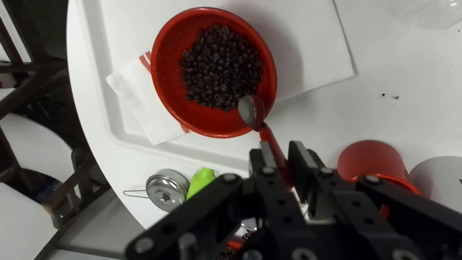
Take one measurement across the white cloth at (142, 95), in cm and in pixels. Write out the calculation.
Physical span ~ 13.6 cm
Opposite edges: (127, 65), (165, 141)
Span in pixels = sqrt((165 - 127)**2 + (141 - 65)**2) = 85 px
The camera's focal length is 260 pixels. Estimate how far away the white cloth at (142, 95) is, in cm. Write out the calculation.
Depth = focal length * physical span / span in pixels = 260 * 13.6 / 85 = 41.6 cm
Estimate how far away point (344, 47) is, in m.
0.302
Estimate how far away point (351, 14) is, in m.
0.287
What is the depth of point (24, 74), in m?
1.017
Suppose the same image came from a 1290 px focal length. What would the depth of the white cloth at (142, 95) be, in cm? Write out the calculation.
Depth = focal length * physical span / span in pixels = 1290 * 13.6 / 85 = 206.4 cm
